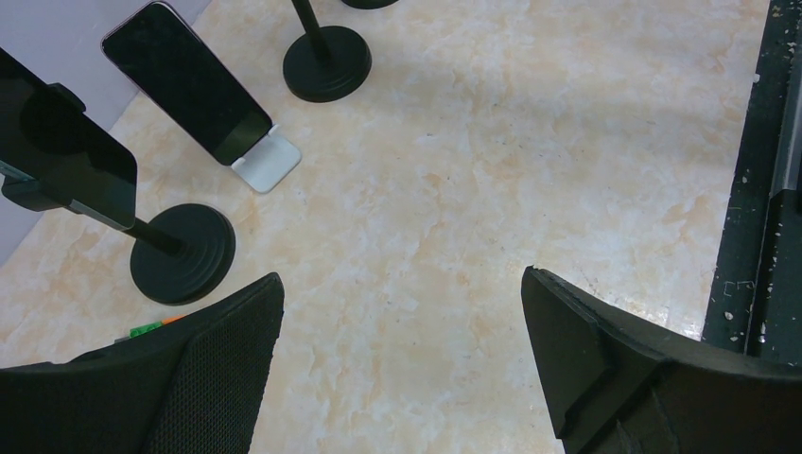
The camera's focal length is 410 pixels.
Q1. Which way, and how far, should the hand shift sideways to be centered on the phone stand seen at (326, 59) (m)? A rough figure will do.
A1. 0.10 m left

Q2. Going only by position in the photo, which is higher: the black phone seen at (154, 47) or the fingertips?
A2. The black phone seen at (154, 47)

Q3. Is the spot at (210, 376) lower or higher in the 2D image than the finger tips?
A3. Lower

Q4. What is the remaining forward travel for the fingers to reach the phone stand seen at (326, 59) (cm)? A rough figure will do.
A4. About 40 cm

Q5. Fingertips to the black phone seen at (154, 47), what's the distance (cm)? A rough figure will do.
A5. About 35 cm

